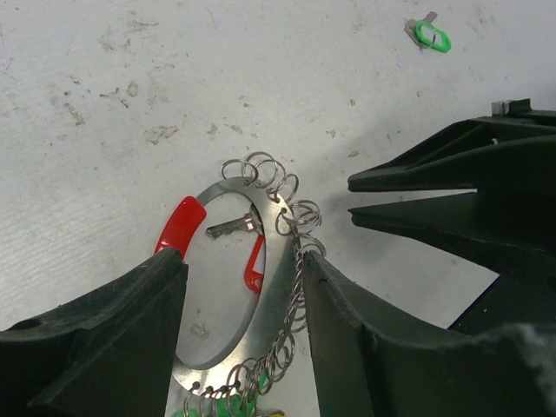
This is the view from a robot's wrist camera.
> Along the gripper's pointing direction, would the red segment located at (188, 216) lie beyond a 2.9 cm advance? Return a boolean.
True
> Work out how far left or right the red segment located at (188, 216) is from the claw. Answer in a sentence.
To be in line with the red segment located at (188, 216), the fingertips should slide 3.6 cm left.
